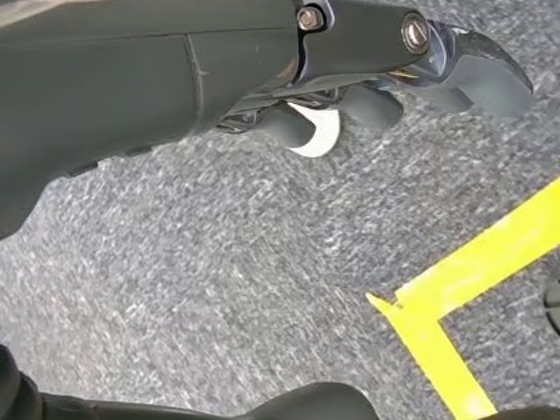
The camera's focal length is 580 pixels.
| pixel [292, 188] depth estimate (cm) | 81 |
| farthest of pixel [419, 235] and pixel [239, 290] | pixel [239, 290] |
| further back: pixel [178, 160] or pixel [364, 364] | pixel [178, 160] |
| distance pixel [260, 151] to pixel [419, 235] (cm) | 27 |
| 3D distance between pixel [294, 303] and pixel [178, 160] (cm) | 29 |
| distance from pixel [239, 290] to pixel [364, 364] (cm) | 23 |
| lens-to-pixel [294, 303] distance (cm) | 85 |
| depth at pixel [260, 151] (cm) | 84 |
